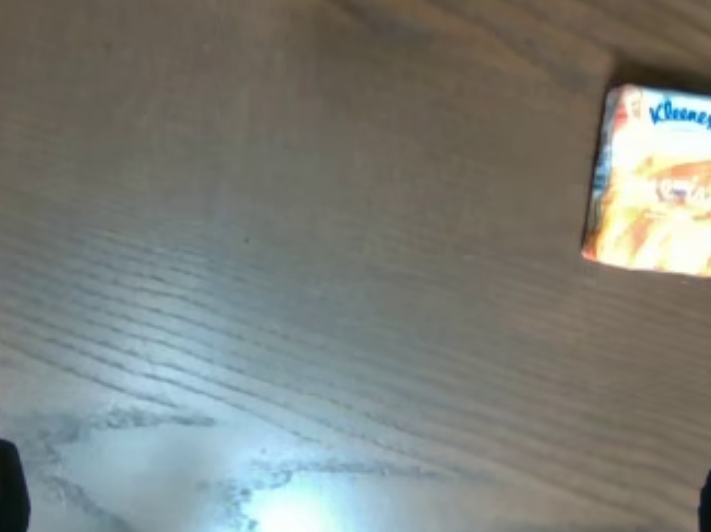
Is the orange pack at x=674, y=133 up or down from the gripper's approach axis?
down

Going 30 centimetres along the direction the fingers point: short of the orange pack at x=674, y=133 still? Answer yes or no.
no

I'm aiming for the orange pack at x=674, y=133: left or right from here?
right

